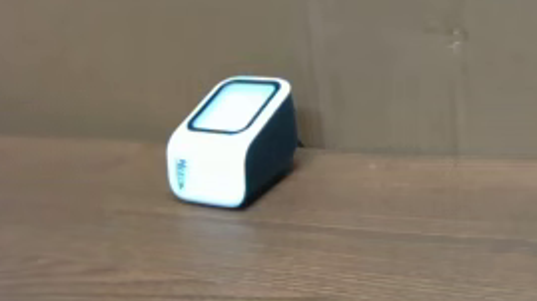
> For a two-finger grasp, how wide is the scanner at x=232, y=140, in inches?
around 4.9 inches
> How far is the scanner at x=232, y=140 from where the picture was taken, in inches?
around 22.8 inches
